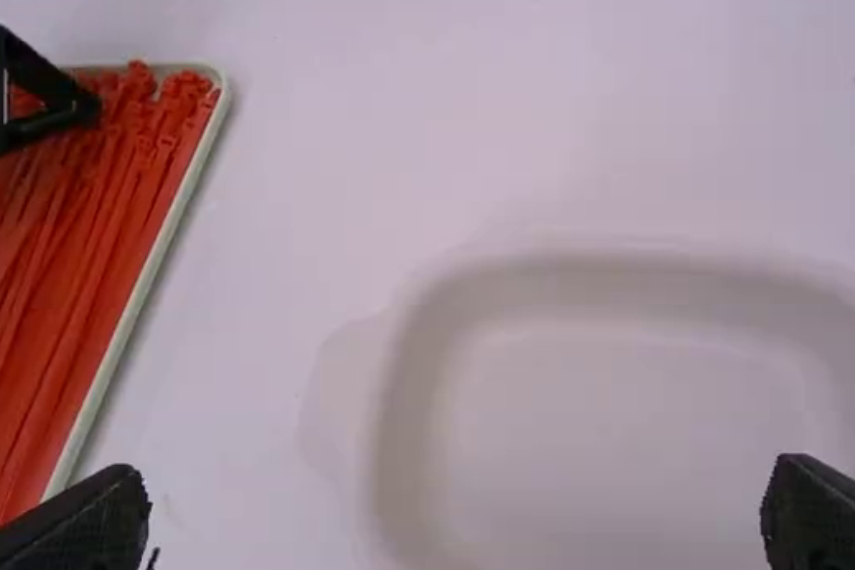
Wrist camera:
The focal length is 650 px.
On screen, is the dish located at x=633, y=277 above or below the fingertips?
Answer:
Above.
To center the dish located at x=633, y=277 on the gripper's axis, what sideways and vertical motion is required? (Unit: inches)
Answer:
2.8 inches to the right; 1.9 inches down.
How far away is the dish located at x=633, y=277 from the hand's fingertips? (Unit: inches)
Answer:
7.3 inches.
